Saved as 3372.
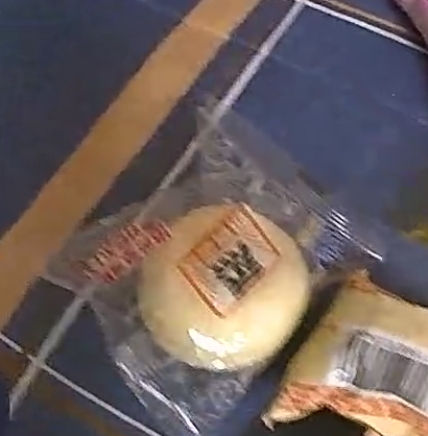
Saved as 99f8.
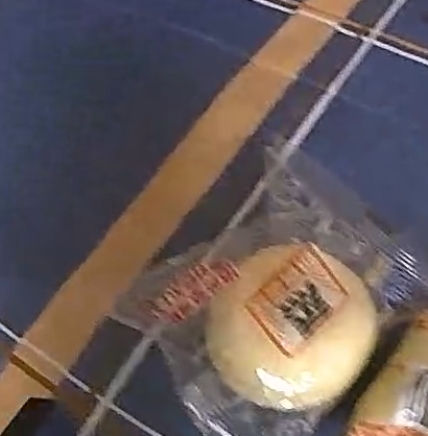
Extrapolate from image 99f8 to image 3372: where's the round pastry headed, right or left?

left

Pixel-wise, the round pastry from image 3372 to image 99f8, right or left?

right

